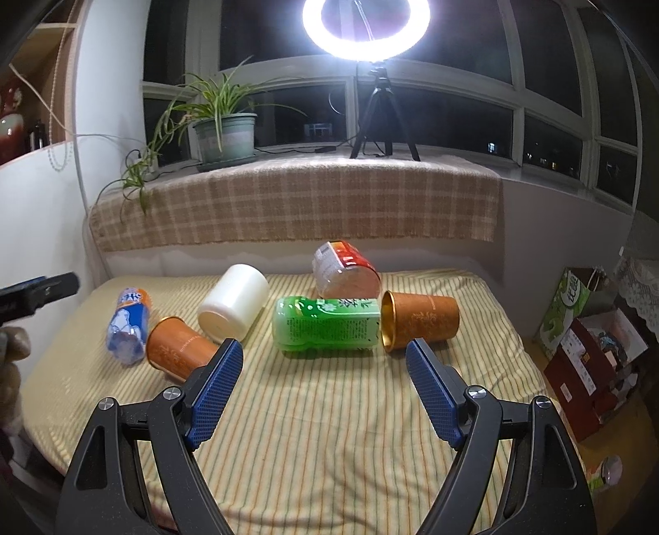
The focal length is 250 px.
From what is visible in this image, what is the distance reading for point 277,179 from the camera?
0.38 meters

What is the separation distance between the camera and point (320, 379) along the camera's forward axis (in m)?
0.25

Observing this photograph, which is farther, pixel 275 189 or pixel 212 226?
pixel 212 226

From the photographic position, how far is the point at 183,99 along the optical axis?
2.559 feet

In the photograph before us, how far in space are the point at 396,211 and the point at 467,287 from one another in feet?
0.57

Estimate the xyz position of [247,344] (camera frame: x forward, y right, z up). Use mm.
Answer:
(302, -99, -89)

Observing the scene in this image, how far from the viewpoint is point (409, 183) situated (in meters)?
0.37

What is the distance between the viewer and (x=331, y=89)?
0.89 meters

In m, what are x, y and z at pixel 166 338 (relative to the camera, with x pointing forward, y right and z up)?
(0.224, -0.167, -0.069)

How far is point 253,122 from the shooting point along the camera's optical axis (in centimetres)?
47.5

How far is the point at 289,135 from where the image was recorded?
1.03 metres

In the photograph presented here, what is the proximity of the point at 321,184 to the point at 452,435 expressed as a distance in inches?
14.86

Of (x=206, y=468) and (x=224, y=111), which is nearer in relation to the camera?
(x=206, y=468)

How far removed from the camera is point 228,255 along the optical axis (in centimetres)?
46.0

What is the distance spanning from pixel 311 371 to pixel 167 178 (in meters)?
0.51

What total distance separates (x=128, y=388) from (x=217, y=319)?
0.528 feet

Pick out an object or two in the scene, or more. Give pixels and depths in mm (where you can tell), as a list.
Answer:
- potted plant (224,136)
- red-and-white bottle (346,270): 303 mm
- blue bottle (127,323): 248 mm
- green bottle (327,323): 262 mm
- ring light (366,24)
- white cup (234,304): 283 mm

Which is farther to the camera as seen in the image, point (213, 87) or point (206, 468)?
point (213, 87)
